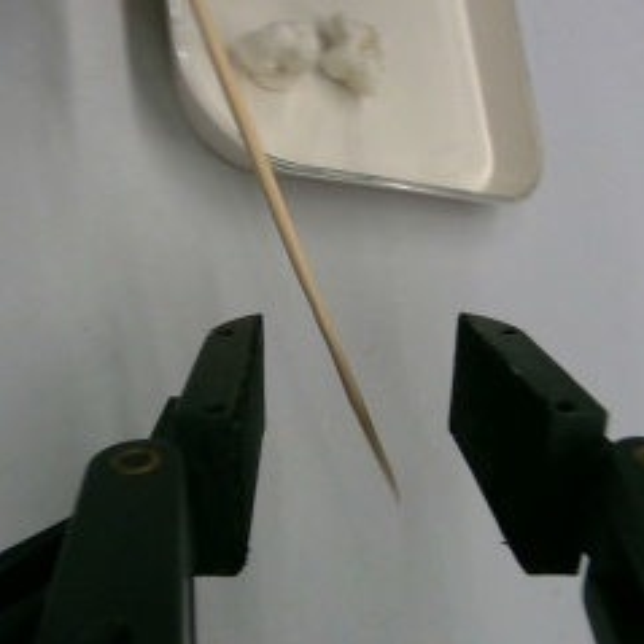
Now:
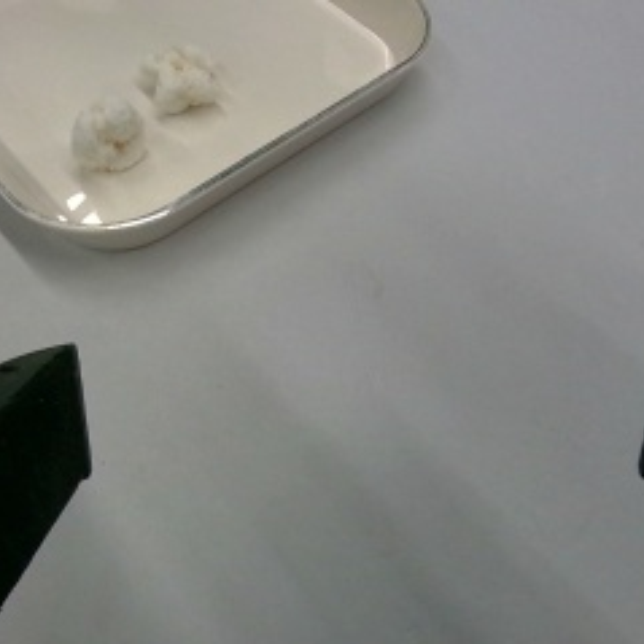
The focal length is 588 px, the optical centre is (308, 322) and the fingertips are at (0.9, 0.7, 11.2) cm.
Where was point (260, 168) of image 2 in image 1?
[358, 184]
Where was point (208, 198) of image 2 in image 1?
[313, 178]
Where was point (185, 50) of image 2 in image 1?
[378, 39]
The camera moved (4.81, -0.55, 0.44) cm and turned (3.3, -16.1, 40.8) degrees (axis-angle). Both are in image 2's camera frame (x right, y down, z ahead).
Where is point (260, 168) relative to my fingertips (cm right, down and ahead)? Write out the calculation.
In image 1: (358, 184)
Lens distortion: small
Without the rotation = (358, 184) rotated by (-3.3, 16.1, -40.8) degrees = (420, 155)
Shift in x = 420 − 260 = 160 px
Pixels from centre = 420 − 308 = 112 px
Depth = (focal length × move right − pixels from centre × move ahead) ÷ shift = (588 × 4.81 − 112 × 0.44) ÷ 160 = (2828.28 − 49.28) ÷ 160 = 2779 ÷ 160 = 17.4 cm
Right of the camera = (x − centre x) × depth ÷ focal length = (260 − 308) × 17.4 ÷ 588 = -1.4 cm
Down from the camera = (y − centre y) × depth ÷ focal length = (168 − 322) × 17.4 ÷ 588 = -4.6 cm
From the fingertips = (right, down, depth) − fingertips = (-1.4, -4.6, 17.4) − (0.9, 0.7, 11.2) = (-2.3, -5.3, 6.2) cm
Would the fingertips close on that exact spot? no
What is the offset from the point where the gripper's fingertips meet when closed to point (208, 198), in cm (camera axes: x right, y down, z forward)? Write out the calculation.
In image 1: (313, 178)
Lens distortion: small
Without the rotation = (313, 178) rotated by (-3.3, 16.1, -40.8) degrees = (381, 184)
Shift in x = 381 − 208 = 173 px
Pixels from centre = 381 − 308 = 73 px
Depth = (focal length × move right − pixels from centre × move ahead) ÷ shift = (588 × 4.81 − 73 × 0.44) ÷ 173 = (2828.28 − 32.12) ÷ 173 = 2796.16 ÷ 173 = 16.2 cm
Right of the camera = (x − centre x) × depth ÷ focal length = (208 − 308) × 16.2 ÷ 588 = -2.8 cm
Down from the camera = (y − centre y) × depth ÷ focal length = (198 − 322) × 16.2 ÷ 588 = -3.4 cm
From the fingertips = (right, down, depth) − fingertips = (-2.8, -3.4, 16.2) − (0.9, 0.7, 11.2) = (-3.7, -4.1, 5.0) cm
Would the fingertips close on that exact spot? no
